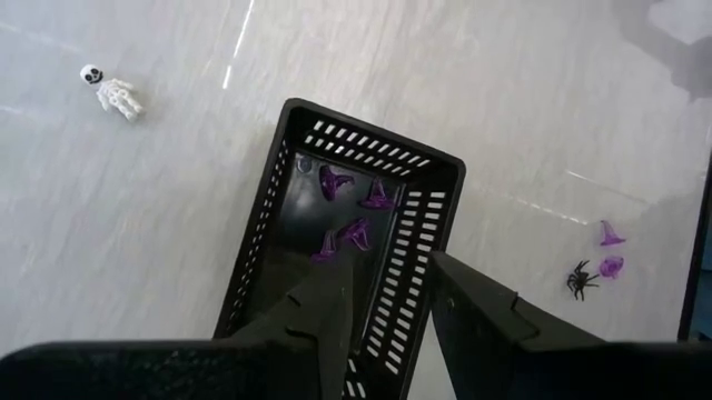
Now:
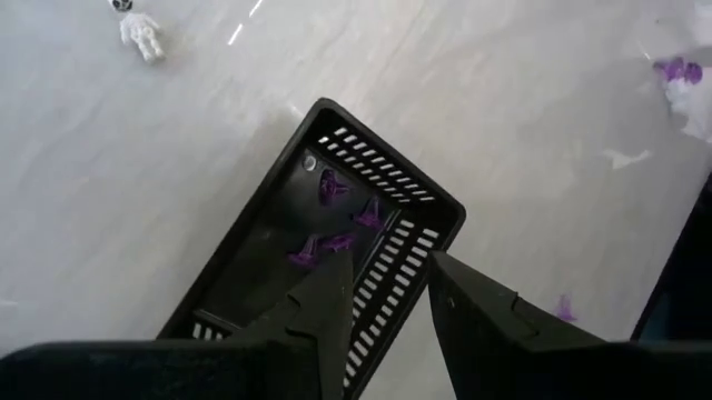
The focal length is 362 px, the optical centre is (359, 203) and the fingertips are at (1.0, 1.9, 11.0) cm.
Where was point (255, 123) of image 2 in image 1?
[244, 144]
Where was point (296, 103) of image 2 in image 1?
[273, 114]
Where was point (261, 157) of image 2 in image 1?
[258, 173]
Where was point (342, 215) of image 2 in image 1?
[350, 204]
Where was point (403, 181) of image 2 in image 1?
[395, 153]
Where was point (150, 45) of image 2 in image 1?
[128, 104]
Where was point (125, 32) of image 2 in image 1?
[104, 100]
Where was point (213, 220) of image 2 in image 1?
[231, 244]
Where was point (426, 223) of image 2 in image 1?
[431, 187]
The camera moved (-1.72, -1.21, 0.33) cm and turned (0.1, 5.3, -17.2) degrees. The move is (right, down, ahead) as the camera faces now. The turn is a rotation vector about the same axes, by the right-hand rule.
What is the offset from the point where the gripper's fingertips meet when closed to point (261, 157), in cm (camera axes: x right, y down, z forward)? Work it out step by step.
In image 1: (258, 173)
Lens distortion: small
With the camera's turn undone = (258, 173) rotated by (-0.1, -5.3, 17.2) degrees = (235, 138)
Shift in x = 235 - 261 = -26 px
Pixels from centre = 235 - 359 = -124 px
Depth = (focal length * move right - pixels from centre * move ahead) / shift = (362 * (-1.72) - (-124) * 0.33) / (-26) = (-622.64 - (-40.92)) / (-26) = -581.72 / (-26) = 22.4 cm
Right of the camera = (x - centre x) * depth / focal length = (261 - 359) * 22.4 / 362 = -6.1 cm
Down from the camera = (y - centre y) * depth / focal length = (157 - 203) * 22.4 / 362 = -2.8 cm
Offset = (right, down, depth) - fingertips = (-6.1, -2.8, 22.4) - (1.0, 1.9, 11.0) = (-7.1, -4.7, 11.4) cm
Between the fingers? no
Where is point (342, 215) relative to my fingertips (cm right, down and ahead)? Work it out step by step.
In image 1: (350, 204)
Lens distortion: small
With the camera's turn undone = (350, 204) rotated by (-0.1, -5.3, 17.2) degrees = (317, 197)
Shift in x = 317 - 342 = -25 px
Pixels from centre = 317 - 359 = -42 px
Depth = (focal length * move right - pixels from centre * move ahead) / shift = (362 * (-1.72) - (-42) * 0.33) / (-25) = (-622.64 - (-13.86)) / (-25) = -608.78 / (-25) = 24.4 cm
Right of the camera = (x - centre x) * depth / focal length = (342 - 359) * 24.4 / 362 = -1.1 cm
Down from the camera = (y - centre y) * depth / focal length = (215 - 203) * 24.4 / 362 = 0.8 cm
Offset = (right, down, depth) - fingertips = (-1.1, 0.8, 24.4) - (1.0, 1.9, 11.0) = (-2.1, -1.1, 13.4) cm
Between the fingers? no
